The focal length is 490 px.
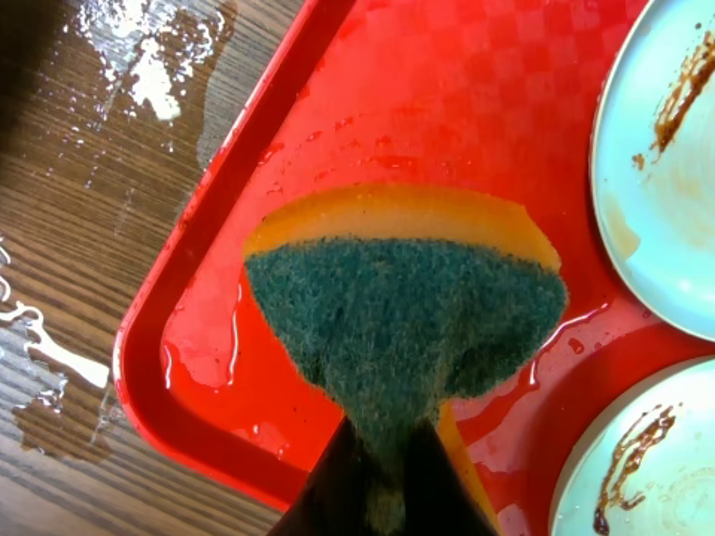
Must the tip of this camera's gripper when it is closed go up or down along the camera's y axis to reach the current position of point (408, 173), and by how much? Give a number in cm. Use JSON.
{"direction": "up", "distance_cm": 7.5}

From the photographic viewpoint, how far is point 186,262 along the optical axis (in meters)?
0.205

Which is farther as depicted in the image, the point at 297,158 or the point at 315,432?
the point at 315,432

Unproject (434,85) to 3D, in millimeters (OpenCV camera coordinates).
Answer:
(33, -77, 203)

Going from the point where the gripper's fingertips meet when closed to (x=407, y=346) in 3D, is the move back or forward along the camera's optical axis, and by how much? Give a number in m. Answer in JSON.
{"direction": "back", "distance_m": 0.018}

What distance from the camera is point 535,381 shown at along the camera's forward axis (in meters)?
0.230

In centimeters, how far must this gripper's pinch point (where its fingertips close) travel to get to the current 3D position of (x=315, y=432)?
14.3

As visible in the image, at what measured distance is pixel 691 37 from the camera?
0.619 ft

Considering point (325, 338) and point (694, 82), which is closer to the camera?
point (325, 338)

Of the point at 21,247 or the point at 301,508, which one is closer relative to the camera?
the point at 301,508

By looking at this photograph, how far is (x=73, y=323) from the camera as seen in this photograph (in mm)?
216

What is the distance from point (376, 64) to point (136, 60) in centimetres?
9.6

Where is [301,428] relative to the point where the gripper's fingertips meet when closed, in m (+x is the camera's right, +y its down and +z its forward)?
(-0.031, 0.041, 0.133)

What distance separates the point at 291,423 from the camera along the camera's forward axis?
0.747 feet

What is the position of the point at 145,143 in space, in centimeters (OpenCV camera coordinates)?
(-8.7, -5.1, 20.4)

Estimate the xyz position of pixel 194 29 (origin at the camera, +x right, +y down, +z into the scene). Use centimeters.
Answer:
(-6.5, -9.6, 19.7)

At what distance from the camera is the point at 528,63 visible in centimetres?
20.3

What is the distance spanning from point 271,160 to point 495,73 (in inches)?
4.01

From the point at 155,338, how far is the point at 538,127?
0.190 meters

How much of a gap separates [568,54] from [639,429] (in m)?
0.184

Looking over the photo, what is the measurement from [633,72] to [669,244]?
0.081 metres

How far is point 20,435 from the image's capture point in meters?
0.225

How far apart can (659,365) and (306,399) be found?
17.6 centimetres

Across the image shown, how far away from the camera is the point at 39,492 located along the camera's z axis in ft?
0.755

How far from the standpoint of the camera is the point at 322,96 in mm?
202
